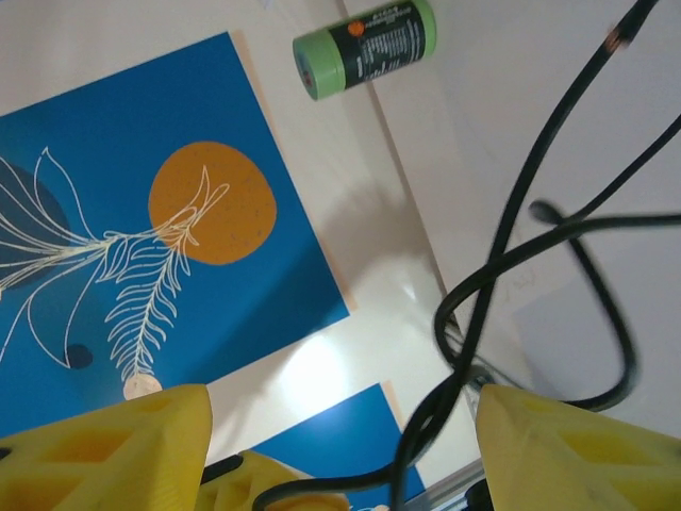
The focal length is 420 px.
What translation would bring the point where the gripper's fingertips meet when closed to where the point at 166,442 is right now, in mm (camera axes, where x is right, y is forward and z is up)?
(-31, -22, 1)

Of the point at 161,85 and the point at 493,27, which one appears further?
the point at 161,85

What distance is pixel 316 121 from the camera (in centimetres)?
56.0

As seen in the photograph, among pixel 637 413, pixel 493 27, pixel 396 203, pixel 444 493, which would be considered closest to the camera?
pixel 493 27

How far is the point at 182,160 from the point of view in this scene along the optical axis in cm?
53.1

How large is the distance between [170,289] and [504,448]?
0.542 meters

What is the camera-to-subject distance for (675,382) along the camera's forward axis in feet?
0.840

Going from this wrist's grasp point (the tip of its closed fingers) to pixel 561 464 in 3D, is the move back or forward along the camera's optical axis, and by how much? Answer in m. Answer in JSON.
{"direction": "back", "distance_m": 0.033}

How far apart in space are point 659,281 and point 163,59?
542 millimetres

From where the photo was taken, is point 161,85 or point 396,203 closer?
point 161,85

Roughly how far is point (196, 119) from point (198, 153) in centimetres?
4.2

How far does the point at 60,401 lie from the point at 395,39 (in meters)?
0.598

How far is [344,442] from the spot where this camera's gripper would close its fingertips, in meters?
0.624

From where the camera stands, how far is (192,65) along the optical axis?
51.3cm

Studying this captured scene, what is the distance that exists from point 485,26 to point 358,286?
15.73 inches

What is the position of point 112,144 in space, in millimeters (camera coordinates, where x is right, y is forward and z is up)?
(-278, 510, 137)

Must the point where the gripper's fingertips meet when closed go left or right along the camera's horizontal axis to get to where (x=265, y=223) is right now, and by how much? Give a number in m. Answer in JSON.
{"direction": "left", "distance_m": 0.100}

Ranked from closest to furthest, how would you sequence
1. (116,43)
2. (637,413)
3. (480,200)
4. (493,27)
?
(493,27) < (637,413) < (480,200) < (116,43)

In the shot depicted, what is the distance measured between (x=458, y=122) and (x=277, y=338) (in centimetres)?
38.7

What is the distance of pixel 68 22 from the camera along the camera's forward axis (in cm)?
47.7

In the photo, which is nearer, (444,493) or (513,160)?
(513,160)

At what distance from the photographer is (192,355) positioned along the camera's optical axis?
0.580m

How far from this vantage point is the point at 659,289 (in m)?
0.237

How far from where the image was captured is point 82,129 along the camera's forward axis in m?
0.500

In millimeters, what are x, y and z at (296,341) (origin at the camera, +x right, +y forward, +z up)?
(-61, 610, -125)

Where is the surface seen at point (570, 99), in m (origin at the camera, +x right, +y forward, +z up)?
(0.129, 0.230, 0.087)

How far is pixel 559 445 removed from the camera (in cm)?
6.6
